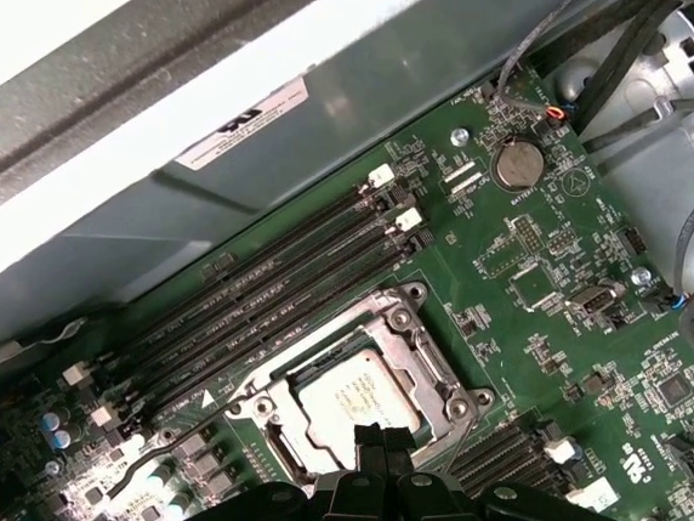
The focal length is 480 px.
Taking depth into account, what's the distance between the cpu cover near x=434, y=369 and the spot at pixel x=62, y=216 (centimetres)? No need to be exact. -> approx. 17 cm
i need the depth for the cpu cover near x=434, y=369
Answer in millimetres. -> approx. 202 mm
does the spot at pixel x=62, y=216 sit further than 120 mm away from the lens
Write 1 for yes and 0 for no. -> 0
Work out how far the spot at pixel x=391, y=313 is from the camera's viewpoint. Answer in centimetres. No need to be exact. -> approx. 20 cm
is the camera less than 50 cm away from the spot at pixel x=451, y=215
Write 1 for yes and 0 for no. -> 1
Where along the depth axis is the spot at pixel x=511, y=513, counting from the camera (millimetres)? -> approx. 97 mm
